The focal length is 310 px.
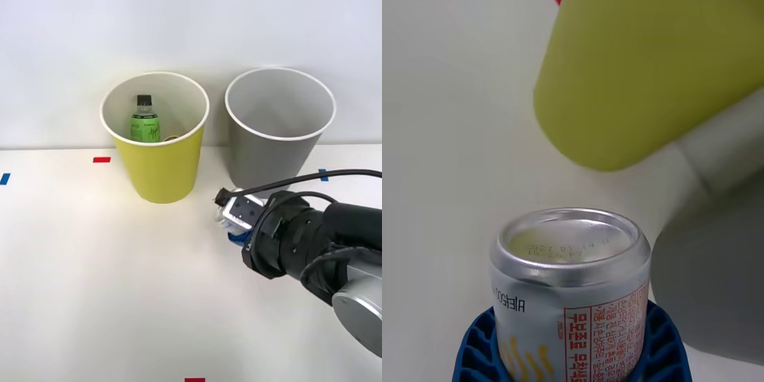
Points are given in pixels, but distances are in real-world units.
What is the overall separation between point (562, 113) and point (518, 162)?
0.218 ft

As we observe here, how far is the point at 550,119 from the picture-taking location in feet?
1.08

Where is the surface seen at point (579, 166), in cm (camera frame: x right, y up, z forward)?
(0.7, 2.7, 34.9)

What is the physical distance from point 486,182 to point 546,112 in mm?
96

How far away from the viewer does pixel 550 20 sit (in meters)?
0.42

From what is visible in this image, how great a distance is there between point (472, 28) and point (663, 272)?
34.1cm

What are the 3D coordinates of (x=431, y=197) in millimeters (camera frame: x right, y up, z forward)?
(-124, -6, 274)

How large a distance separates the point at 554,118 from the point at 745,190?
18.7cm

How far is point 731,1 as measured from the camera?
0.16 metres

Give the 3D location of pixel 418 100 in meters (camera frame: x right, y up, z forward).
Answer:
(-0.148, 0.088, 0.302)

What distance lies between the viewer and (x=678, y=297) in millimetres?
294

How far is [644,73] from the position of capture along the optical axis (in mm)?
220

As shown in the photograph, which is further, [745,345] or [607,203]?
[607,203]

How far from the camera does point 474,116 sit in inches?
12.60

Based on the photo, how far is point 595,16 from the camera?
215 millimetres

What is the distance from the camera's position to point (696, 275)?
0.27 m

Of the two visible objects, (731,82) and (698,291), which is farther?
(698,291)

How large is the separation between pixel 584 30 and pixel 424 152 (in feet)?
0.57

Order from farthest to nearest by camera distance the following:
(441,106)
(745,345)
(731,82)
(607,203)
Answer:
(607,203) → (441,106) → (745,345) → (731,82)

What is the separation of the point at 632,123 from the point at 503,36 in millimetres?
211

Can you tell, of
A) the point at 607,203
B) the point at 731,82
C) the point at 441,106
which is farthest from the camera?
the point at 607,203

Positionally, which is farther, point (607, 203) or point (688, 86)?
point (607, 203)

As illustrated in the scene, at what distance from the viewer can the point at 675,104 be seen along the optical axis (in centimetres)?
23.6
